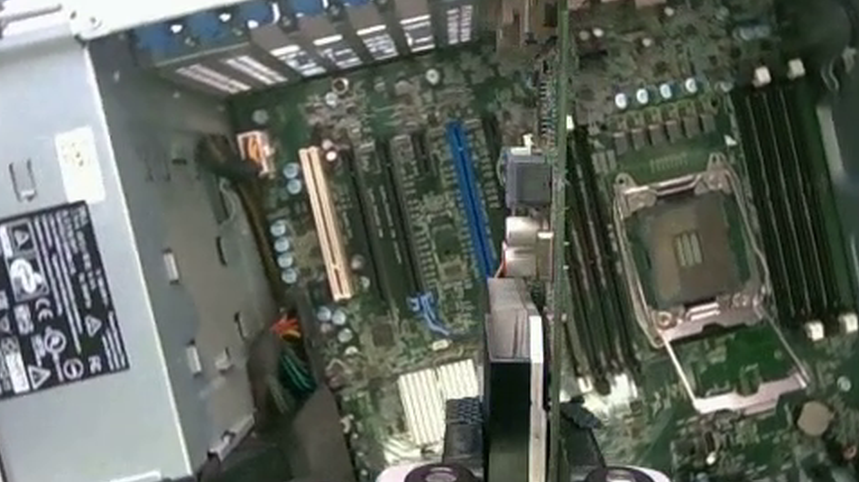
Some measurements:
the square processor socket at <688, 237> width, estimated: 79 mm
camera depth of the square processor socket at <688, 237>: 409 mm
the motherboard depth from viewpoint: 413 mm
